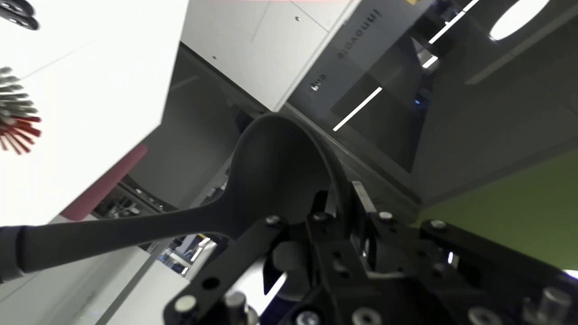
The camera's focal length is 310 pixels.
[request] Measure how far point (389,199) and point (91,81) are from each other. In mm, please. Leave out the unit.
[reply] 2787
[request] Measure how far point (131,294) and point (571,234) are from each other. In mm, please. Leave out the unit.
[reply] 2837
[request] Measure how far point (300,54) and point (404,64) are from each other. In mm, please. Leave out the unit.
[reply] 1036
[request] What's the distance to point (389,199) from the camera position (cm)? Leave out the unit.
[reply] 304.9
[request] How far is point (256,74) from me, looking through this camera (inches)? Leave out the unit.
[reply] 81.9
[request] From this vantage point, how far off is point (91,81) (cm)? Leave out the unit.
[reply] 79.3
